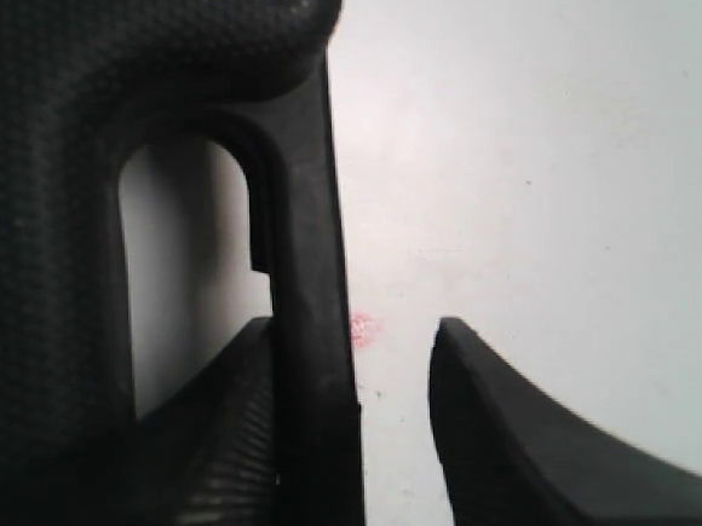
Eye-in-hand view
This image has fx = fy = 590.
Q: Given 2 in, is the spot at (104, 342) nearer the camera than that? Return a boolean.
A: False
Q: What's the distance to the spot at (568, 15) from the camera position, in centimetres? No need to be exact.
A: Estimated at 18 cm.
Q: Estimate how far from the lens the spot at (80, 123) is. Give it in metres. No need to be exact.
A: Roughly 0.08 m.
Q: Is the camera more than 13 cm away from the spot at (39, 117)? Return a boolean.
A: False
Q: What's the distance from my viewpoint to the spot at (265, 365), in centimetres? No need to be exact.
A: The spot at (265, 365) sits about 10 cm away.
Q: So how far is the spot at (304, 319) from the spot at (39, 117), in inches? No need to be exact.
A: They're about 2 in apart.
